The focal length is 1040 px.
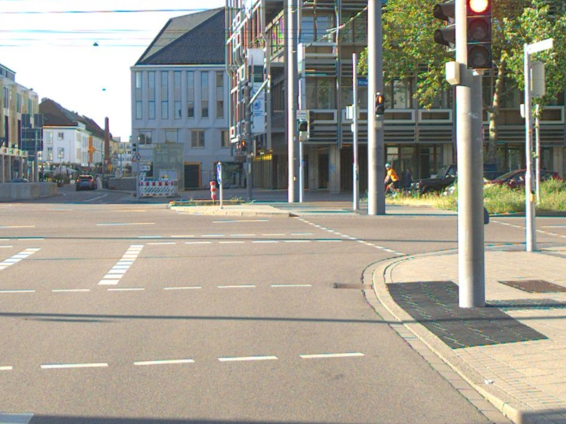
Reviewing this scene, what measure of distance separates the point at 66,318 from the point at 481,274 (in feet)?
20.8

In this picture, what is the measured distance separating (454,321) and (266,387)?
11.3ft

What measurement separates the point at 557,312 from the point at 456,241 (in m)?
10.5

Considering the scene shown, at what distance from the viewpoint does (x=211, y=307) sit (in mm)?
11418

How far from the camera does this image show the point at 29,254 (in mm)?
17922

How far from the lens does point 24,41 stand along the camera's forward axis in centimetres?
3604

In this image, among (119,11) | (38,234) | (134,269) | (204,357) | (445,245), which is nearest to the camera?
(204,357)

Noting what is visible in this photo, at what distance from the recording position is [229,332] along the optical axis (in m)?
9.78

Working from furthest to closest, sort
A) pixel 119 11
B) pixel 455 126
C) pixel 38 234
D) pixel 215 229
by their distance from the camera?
1. pixel 455 126
2. pixel 119 11
3. pixel 215 229
4. pixel 38 234

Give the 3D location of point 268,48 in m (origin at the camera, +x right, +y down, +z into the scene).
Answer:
(-0.97, -10.05, 66.77)

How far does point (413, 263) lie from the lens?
16264mm

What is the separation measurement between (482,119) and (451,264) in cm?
5303

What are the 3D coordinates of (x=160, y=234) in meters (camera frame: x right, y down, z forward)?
(-2.70, 0.47, 22.85)

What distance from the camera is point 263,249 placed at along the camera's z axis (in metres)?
19.0

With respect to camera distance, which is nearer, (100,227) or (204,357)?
(204,357)

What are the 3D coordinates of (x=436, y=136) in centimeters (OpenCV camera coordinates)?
(982, -462, 6725)

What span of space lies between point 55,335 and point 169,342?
1.06 metres

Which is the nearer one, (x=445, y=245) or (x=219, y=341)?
(x=219, y=341)

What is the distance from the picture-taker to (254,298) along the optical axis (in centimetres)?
1197

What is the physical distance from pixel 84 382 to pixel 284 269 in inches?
319

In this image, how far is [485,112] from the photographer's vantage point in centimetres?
6833

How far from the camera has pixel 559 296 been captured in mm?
12063

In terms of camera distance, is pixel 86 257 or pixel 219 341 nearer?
pixel 219 341
